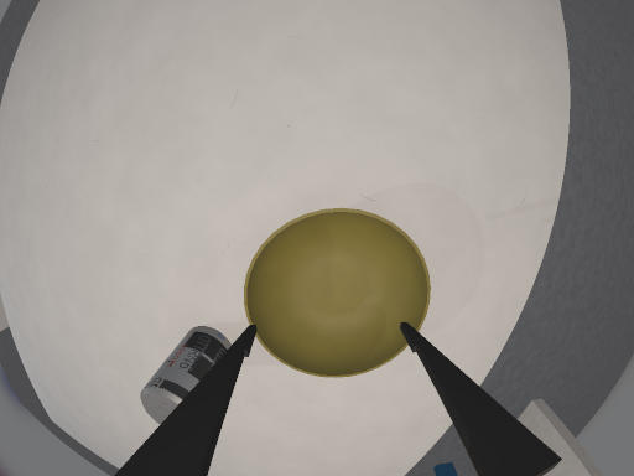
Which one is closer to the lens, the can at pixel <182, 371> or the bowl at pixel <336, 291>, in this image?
That would be the can.

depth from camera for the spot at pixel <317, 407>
Looks like 31.1 cm.

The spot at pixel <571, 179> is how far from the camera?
Roughly 92.2 cm.

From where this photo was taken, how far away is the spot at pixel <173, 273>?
About 27.2 cm from the camera.

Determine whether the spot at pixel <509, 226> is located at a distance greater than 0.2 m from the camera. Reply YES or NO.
YES

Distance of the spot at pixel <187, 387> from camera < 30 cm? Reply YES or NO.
YES

